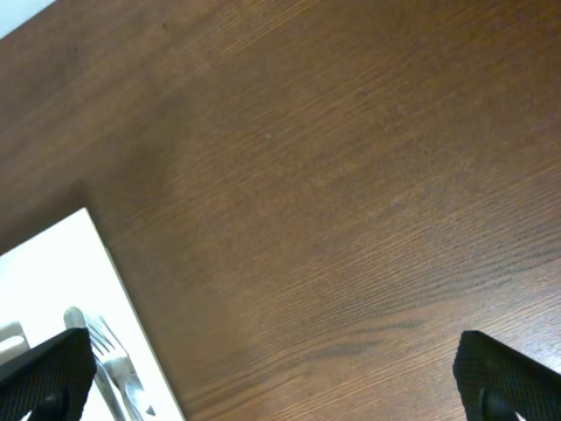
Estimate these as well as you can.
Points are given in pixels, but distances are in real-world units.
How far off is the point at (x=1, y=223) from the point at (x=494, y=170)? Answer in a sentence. The distance separating the point at (x=494, y=170) and the point at (x=1, y=223) is roughly 45.0 cm.
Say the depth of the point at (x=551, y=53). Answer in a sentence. From the lens, the point at (x=551, y=53) is about 29.5 cm away.
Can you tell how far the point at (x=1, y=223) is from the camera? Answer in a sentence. The distance between the lens and the point at (x=1, y=223) is 36.4 cm.
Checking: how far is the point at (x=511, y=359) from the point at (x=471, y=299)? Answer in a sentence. The vector from the point at (x=511, y=359) to the point at (x=471, y=299) has a length of 24.6 cm.
